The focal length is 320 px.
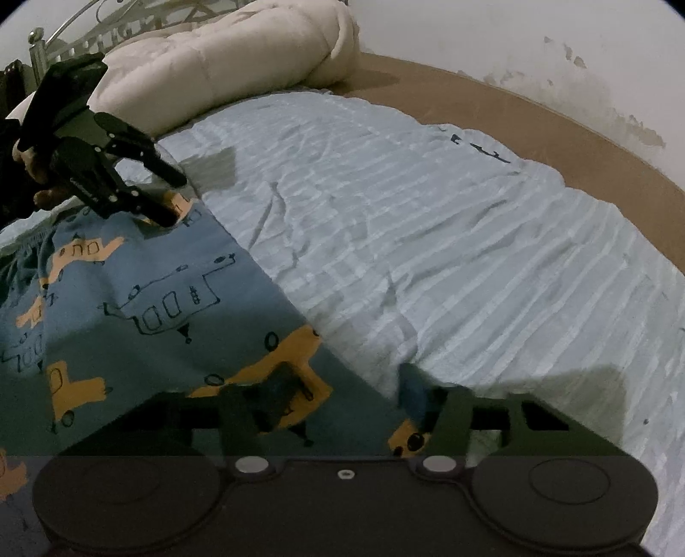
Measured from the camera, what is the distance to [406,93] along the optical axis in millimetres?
675

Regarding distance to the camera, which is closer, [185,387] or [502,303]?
[185,387]

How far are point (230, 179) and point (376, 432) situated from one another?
0.835 feet

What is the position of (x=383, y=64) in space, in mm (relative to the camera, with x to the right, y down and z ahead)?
(141, -883, 999)

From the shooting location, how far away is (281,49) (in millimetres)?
485

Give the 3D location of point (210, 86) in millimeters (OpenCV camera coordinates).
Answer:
(-233, -356, 427)

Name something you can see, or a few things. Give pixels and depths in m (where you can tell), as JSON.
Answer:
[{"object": "pants", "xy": [140, 308], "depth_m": 0.154}, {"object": "cream quilted duvet", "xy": [222, 56], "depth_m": 0.407}, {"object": "pale blue ribbed bedsheet", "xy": [428, 239], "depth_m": 0.203}, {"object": "metal bedstead", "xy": [65, 43]}]

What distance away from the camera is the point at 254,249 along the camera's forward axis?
0.676ft

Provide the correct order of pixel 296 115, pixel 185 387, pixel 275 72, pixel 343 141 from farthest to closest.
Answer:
pixel 275 72
pixel 296 115
pixel 343 141
pixel 185 387

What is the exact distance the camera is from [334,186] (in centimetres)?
25.3

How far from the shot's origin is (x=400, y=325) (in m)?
0.16

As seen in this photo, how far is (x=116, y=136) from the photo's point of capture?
229mm

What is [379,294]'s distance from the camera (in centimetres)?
17.4

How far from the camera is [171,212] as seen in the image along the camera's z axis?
9.10 inches

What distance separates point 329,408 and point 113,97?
1.705ft

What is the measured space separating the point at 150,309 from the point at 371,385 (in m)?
0.13

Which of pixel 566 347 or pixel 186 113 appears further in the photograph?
pixel 186 113

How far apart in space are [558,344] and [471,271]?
0.07 m
